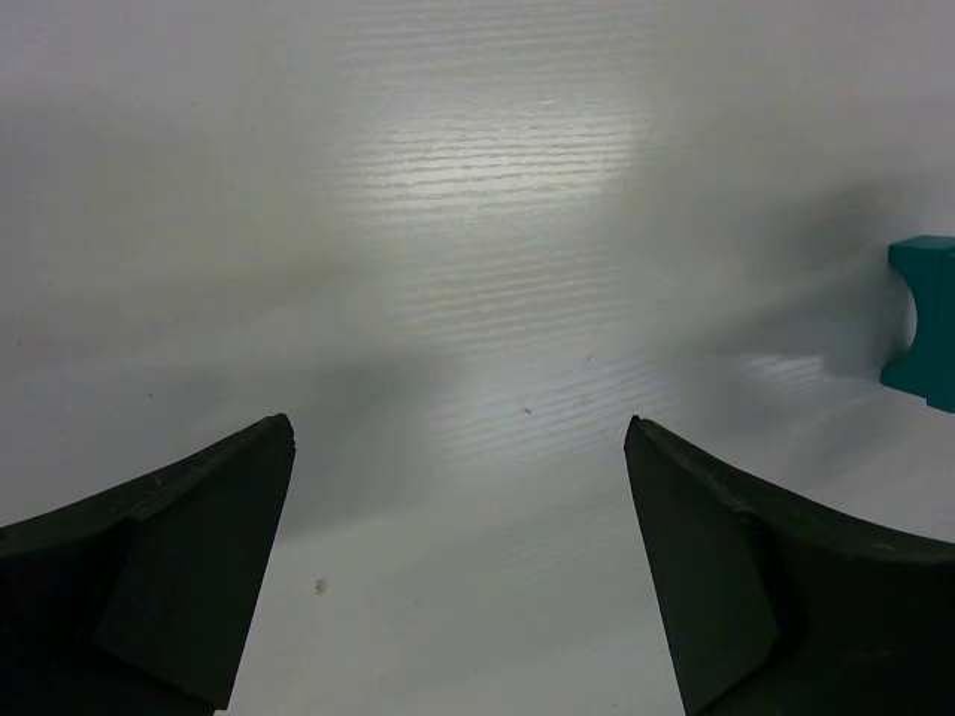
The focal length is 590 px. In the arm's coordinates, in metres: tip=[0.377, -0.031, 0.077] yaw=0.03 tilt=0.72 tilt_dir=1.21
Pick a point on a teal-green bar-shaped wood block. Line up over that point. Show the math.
Teal-green bar-shaped wood block: pixel (922, 260)
Going straight down, the gripper lands at: (403, 371)
Gap right in the image ≈ 0.243 m
Gap up in the image ≈ 0.035 m
Image right, in the arm's axes = (cos(yaw), sin(yaw)) = (cos(0.03), sin(0.03)) = (1.000, 0.030)
Image up, in the arm's axes = (-sin(yaw), cos(yaw)) = (-0.030, 1.000)
Move = gap right × image right + gap up × image up = 0.243 × (1.000, 0.030) + 0.035 × (-0.030, 1.000) = (0.242, 0.042) m
New position = tip + move = (0.377, -0.031) + (0.242, 0.042) = (0.619, 0.011) m
Distance to move = √(0.242² + 0.042²) = 0.246 m
Already lined up (within 0.02 m)? 0.246 ≥ 0.02, so no
